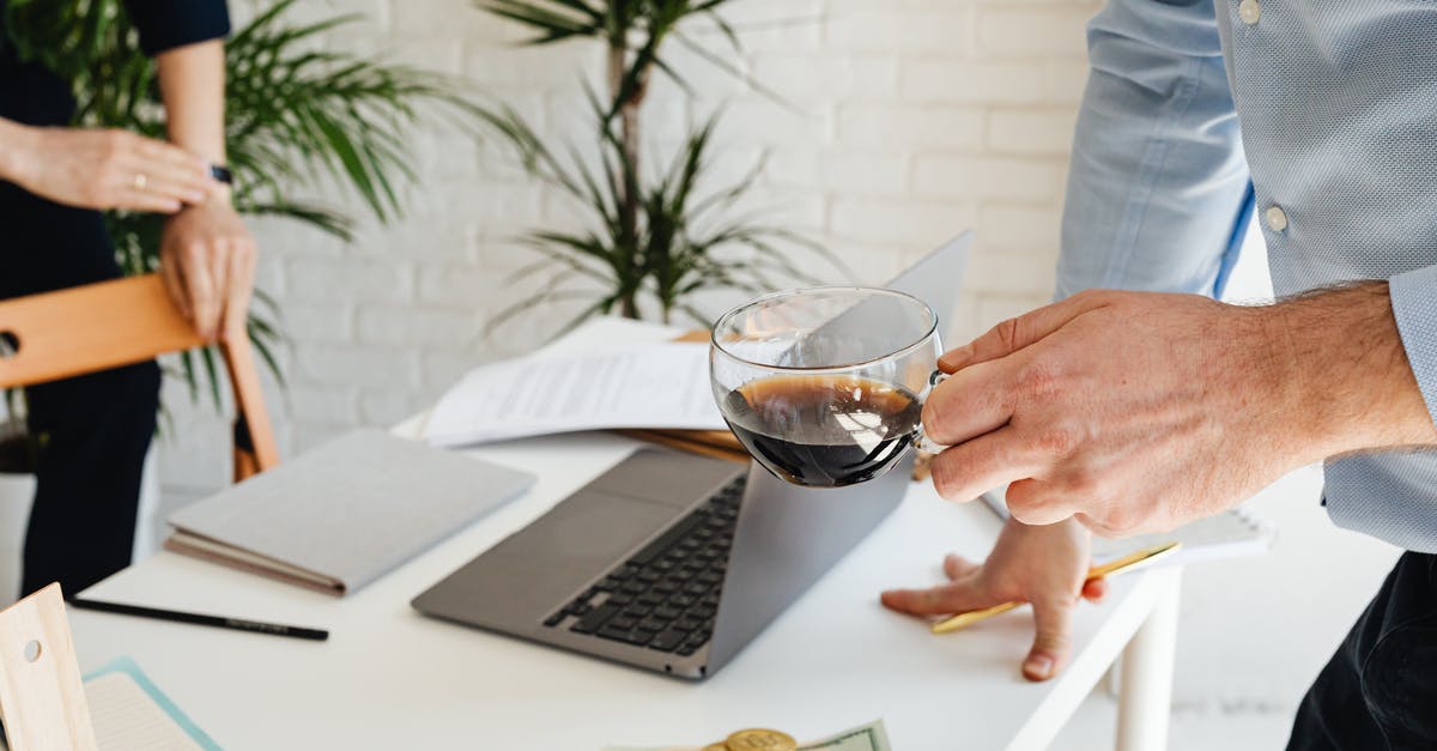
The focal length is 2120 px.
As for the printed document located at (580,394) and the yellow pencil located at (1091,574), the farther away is the printed document.
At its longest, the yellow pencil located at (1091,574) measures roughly 16 cm.
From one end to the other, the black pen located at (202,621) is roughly 16 cm.
